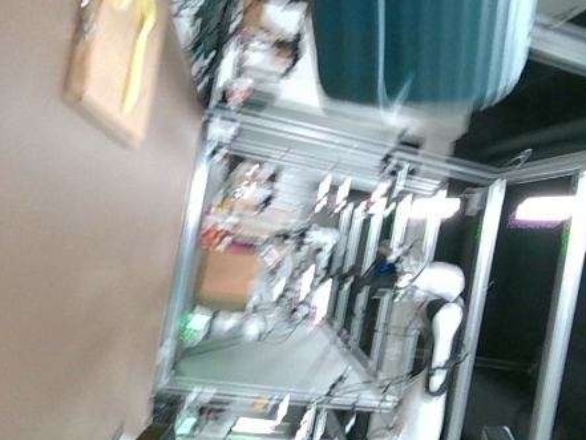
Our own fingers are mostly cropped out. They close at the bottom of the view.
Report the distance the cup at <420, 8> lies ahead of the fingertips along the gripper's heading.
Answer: Something like 0.112 metres.
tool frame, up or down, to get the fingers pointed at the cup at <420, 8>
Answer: It's up.
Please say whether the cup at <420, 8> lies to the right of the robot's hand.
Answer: Yes
